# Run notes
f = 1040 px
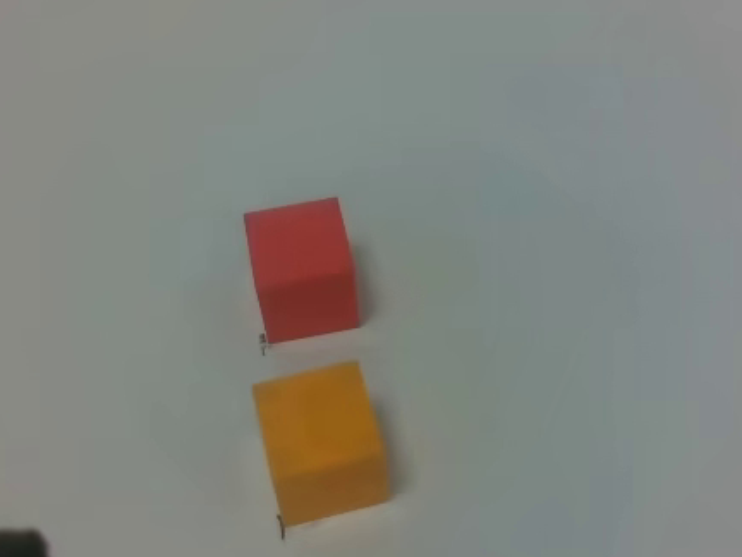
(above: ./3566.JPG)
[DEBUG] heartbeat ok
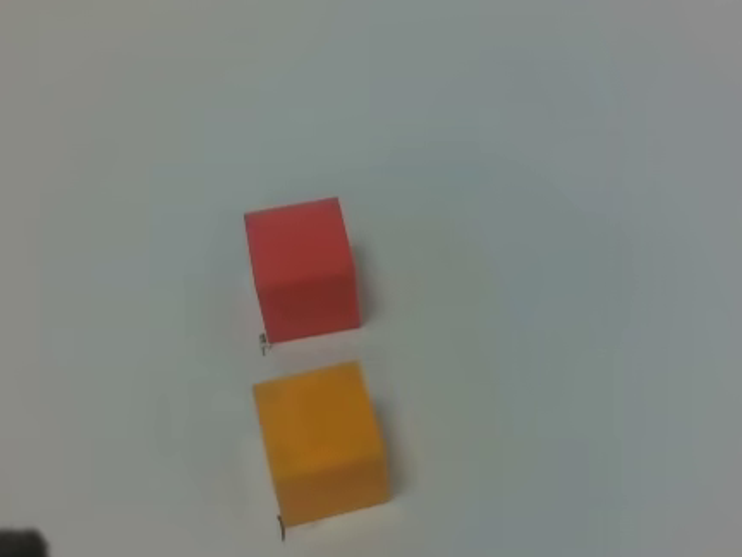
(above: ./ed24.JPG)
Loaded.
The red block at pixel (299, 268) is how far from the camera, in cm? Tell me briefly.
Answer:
Looks like 41.6 cm.
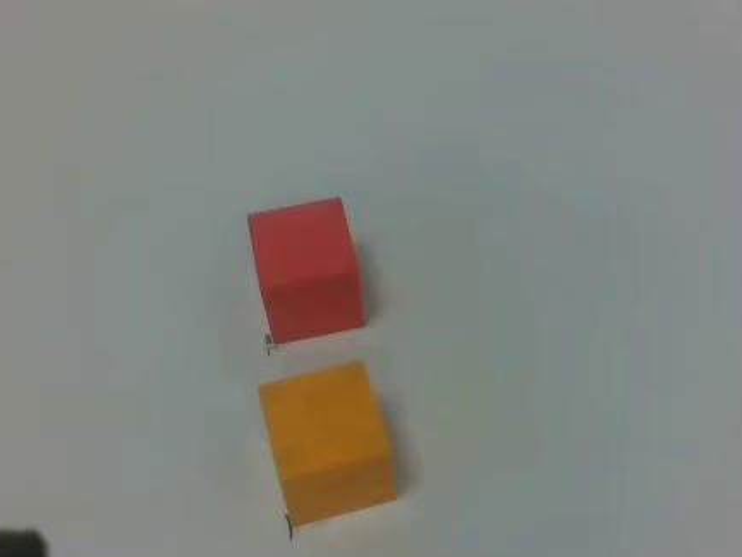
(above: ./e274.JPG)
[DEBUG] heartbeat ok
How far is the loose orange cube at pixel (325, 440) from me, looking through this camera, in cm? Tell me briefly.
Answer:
I'd say 37.2 cm.
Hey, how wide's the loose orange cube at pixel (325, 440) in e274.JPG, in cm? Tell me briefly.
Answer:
My estimate is 4.2 cm.
